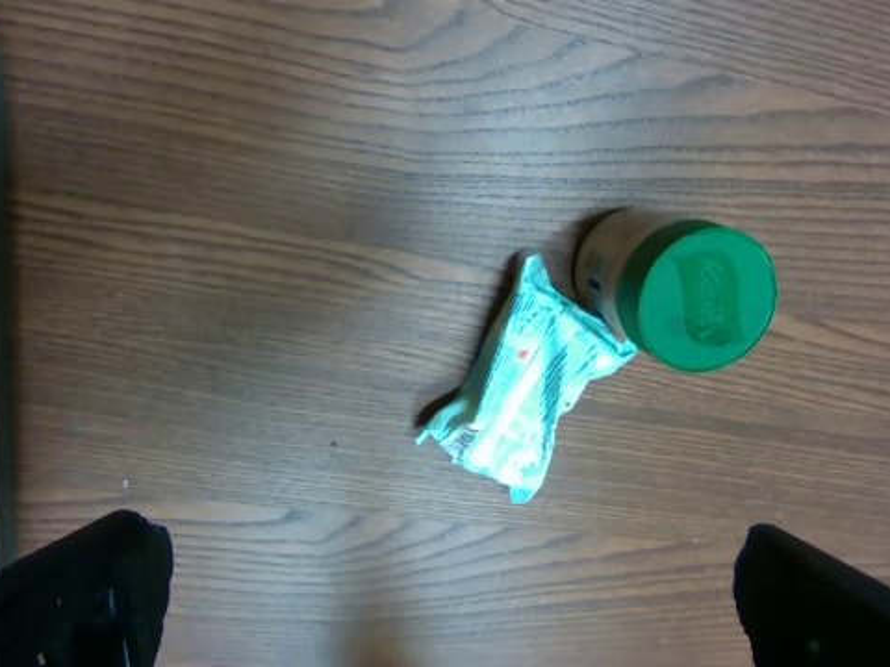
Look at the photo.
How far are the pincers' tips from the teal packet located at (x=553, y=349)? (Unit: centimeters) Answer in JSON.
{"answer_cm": 22.5}
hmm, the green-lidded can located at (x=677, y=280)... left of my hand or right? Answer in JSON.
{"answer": "right"}
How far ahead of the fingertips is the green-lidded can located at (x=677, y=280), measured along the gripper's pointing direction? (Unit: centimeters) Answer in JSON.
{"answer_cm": 16.8}
